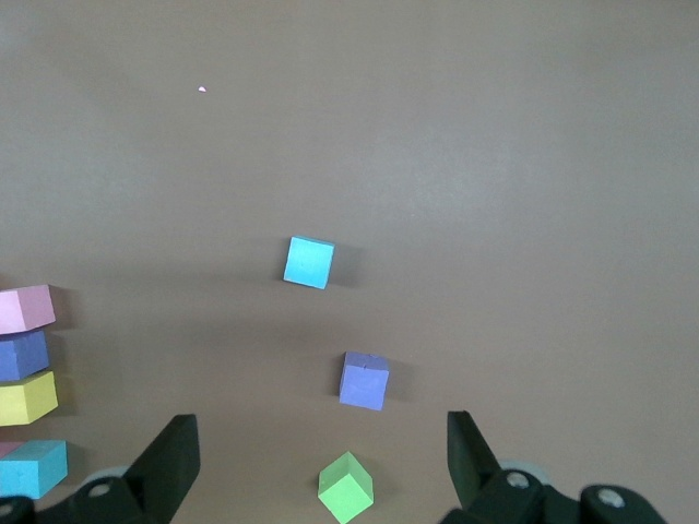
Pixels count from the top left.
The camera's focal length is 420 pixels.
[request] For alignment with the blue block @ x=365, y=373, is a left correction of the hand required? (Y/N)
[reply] N
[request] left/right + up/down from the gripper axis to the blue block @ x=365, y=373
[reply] right 3.3 cm; down 14.4 cm
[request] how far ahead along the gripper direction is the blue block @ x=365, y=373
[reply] 41.5 cm
